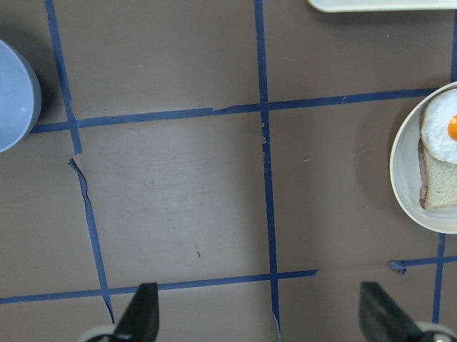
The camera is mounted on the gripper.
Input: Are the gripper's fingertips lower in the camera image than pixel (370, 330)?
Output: No
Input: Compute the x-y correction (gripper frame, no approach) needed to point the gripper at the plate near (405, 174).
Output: Right 21.4 centimeters, then up 2.6 centimeters
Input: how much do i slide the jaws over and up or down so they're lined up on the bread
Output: Right 25.4 centimeters, then up 2.6 centimeters
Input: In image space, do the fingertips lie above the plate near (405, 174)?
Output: No
